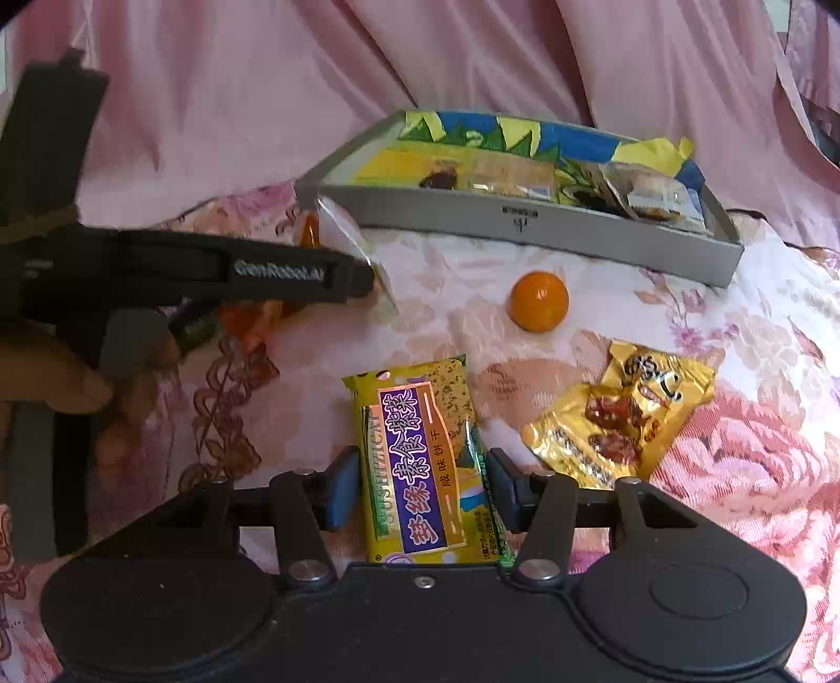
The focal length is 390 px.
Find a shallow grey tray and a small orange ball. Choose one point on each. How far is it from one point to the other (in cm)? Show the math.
Shallow grey tray: pixel (526, 221), depth ≈ 25.2 cm
Small orange ball: pixel (541, 295), depth ≈ 20.4 cm
Difference across the image ≈ 6.0 cm
Depth difference = 25.2 - 20.4 = 4.8 cm
Distance = √(difference across the image² + depth difference²) = √(6.0² + 4.8²) = 7.7 cm
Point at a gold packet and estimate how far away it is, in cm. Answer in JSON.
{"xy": [666, 385], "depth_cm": 17.3}
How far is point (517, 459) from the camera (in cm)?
16.6
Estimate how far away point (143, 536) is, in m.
0.055
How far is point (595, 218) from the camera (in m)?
0.231
